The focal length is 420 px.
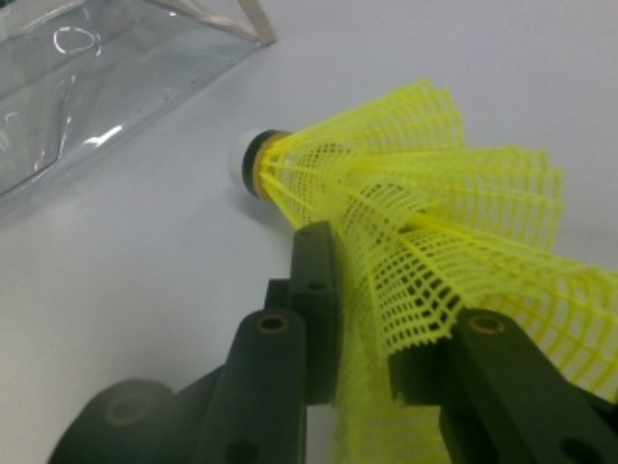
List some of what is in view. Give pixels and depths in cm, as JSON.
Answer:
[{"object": "shuttlecock", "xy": [410, 211], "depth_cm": 9.6}]

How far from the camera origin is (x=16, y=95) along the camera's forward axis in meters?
0.260

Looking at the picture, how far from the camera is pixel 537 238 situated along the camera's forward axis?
0.398 ft

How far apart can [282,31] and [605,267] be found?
211 mm

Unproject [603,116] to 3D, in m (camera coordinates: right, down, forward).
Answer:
(0.116, -0.045, 0.162)

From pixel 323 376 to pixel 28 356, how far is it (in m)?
0.117

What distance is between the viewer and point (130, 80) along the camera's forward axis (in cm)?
24.5

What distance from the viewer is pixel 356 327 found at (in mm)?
83

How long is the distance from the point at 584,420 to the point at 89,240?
0.564 ft

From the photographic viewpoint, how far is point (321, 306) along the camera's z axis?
75 millimetres

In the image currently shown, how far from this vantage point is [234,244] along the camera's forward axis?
0.155 metres

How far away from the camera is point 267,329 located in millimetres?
69

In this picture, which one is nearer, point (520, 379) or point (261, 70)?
point (520, 379)

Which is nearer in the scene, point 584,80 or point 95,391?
point 95,391

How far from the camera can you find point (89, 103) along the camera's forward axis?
9.33 inches

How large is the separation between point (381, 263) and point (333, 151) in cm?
4.6

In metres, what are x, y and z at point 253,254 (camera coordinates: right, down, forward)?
(-0.020, 0.008, 0.151)
